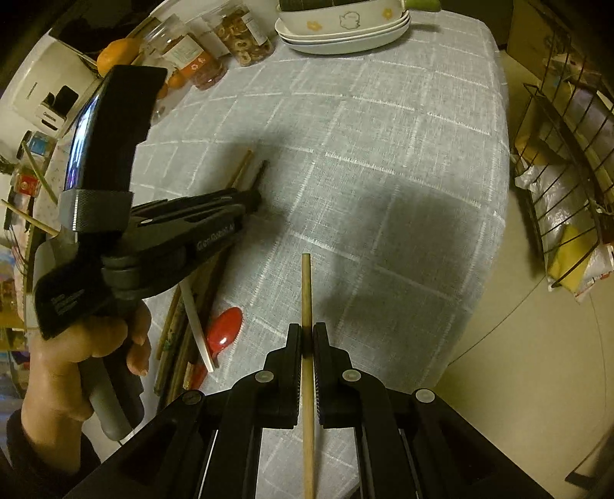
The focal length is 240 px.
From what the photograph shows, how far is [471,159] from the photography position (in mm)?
136

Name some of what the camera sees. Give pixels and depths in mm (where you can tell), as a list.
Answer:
- red spoon [225,329]: 182 mm
- worktop [383,161]: 161 mm
- pale wooden chopstick [306,291]
- wire rack [556,191]

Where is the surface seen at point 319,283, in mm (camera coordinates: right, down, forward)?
(7, 10, 167)

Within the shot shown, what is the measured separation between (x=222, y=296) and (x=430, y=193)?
0.184 metres

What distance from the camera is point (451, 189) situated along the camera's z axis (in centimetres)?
14.2

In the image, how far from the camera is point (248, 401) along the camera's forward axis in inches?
2.41

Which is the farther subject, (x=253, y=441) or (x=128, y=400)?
(x=128, y=400)

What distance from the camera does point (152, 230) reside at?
0.274 ft

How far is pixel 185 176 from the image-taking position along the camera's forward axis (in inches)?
9.19

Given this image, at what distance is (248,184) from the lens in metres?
0.199

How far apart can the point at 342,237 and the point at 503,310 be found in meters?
0.377

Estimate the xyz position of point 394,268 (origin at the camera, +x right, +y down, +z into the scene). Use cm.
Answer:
(5.7, -0.1, 15.1)

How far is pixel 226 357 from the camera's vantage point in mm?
184

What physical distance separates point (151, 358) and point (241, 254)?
0.179m

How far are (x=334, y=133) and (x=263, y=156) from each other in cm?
6.9

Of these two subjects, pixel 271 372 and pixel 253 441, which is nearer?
pixel 253 441

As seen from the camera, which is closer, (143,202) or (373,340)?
(373,340)

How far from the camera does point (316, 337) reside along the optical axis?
0.110 metres
